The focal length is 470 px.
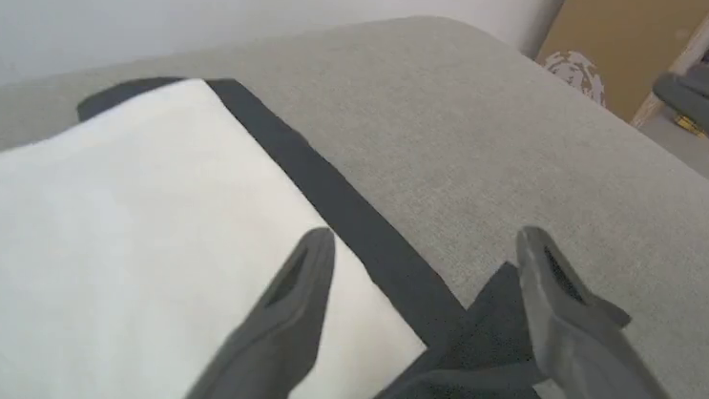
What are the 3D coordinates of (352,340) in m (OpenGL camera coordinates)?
(0.000, -0.059, -0.206)

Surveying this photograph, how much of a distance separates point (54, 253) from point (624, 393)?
9.00 inches

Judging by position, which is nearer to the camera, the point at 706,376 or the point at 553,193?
the point at 706,376

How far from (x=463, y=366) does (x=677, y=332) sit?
0.452 ft

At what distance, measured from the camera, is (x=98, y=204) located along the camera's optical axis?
242mm

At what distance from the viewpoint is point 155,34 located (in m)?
0.49

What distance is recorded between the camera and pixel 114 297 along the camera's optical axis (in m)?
0.21

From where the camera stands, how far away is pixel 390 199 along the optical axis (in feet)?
0.89

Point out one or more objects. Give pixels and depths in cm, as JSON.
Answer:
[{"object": "garment", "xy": [72, 241], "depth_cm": 22.7}]

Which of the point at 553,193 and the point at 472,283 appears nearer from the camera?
the point at 472,283

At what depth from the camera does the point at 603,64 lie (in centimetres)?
86.2

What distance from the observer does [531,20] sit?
0.92m

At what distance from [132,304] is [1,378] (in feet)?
0.15

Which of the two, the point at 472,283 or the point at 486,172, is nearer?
the point at 472,283

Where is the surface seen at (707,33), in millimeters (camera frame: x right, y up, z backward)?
(726, 344, -836)

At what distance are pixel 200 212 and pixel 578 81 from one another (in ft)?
2.94

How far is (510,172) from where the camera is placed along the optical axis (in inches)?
12.15

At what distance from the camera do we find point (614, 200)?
0.31 m
